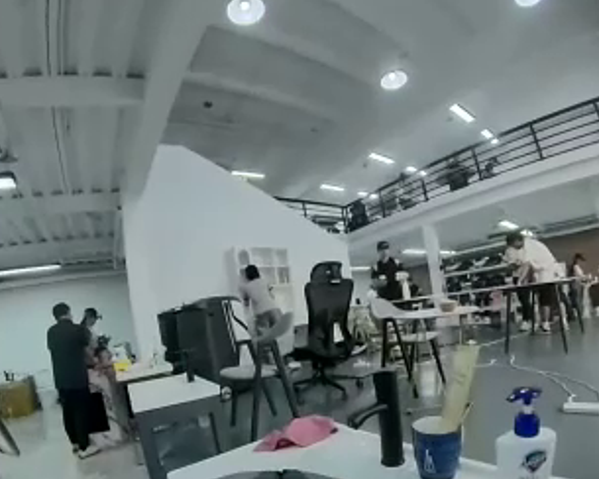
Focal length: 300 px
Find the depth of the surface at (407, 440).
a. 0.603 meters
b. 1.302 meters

b. 1.302 meters

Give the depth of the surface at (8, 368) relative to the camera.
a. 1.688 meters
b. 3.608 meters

b. 3.608 meters

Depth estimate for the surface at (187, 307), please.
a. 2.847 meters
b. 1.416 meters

a. 2.847 meters

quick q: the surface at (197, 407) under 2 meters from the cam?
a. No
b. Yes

b. Yes

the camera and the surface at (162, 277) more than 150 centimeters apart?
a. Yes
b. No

a. Yes

